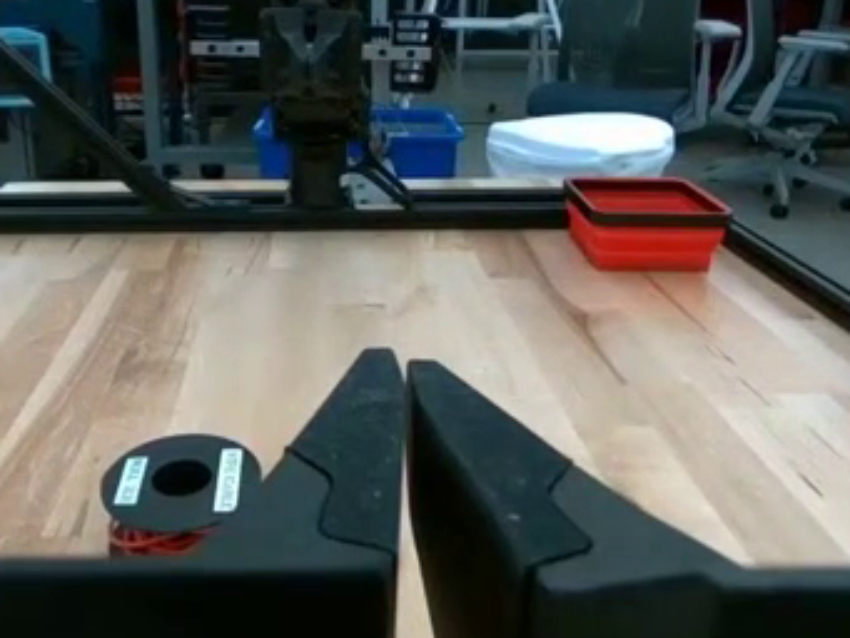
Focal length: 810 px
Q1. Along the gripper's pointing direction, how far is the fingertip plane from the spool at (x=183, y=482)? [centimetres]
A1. 19.7

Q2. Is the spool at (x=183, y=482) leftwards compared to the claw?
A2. Yes

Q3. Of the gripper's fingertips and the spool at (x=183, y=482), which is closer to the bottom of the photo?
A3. The spool at (x=183, y=482)

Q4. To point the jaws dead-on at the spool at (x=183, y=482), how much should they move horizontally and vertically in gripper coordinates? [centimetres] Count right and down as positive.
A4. -7.4, 16.1

